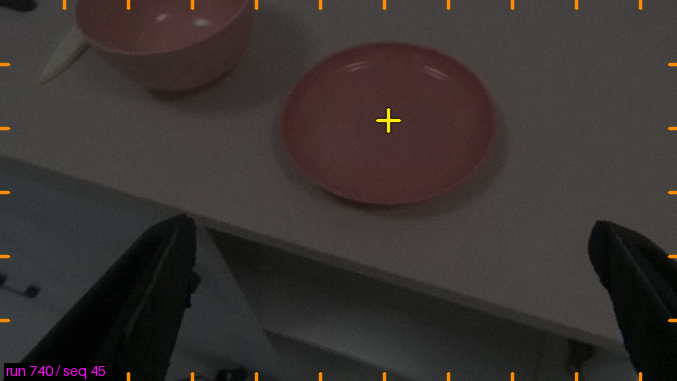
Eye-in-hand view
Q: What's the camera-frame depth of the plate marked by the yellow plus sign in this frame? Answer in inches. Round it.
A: 18 inches from the camera.
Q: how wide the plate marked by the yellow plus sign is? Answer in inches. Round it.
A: Probably around 7 inches.
